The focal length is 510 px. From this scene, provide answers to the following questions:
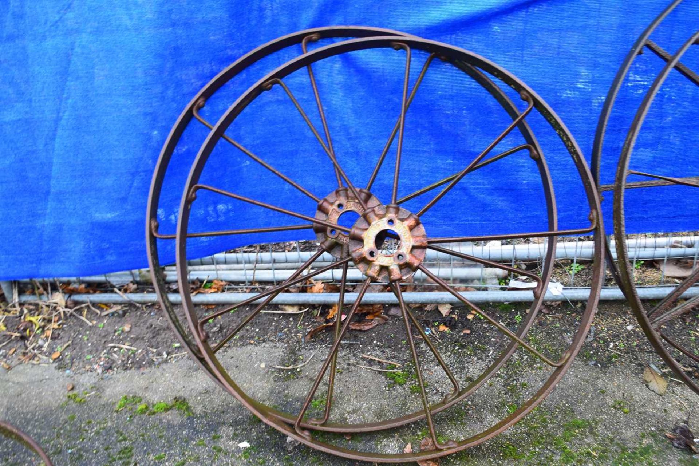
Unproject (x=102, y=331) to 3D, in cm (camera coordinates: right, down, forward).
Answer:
(-126, 50, 262)

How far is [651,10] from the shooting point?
203 centimetres

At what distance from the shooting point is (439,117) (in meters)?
2.24

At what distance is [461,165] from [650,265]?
132 cm

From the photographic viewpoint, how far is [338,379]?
2252 mm

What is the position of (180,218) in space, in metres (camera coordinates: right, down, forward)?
(-0.55, -0.05, 1.67)

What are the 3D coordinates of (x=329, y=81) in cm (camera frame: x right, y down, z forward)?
(-9, -65, 220)

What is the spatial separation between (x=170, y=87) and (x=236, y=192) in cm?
52

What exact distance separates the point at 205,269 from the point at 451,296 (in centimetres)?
137

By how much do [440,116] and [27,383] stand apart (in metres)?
2.22

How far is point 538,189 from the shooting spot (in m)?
2.33

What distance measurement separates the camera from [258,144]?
7.45 ft

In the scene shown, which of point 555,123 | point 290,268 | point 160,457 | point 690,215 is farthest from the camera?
point 290,268

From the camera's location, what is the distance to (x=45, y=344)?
2572 millimetres

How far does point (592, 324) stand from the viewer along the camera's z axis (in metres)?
2.43

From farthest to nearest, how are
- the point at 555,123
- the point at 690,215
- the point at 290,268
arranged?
the point at 290,268, the point at 690,215, the point at 555,123

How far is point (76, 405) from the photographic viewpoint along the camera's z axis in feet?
7.23

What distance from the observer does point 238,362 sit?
2.39m

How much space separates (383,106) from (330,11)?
0.44m

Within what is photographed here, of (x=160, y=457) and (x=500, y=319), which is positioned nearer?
(x=160, y=457)

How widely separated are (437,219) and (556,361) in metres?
0.81

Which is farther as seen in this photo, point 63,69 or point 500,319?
point 500,319

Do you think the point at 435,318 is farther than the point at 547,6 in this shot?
Yes
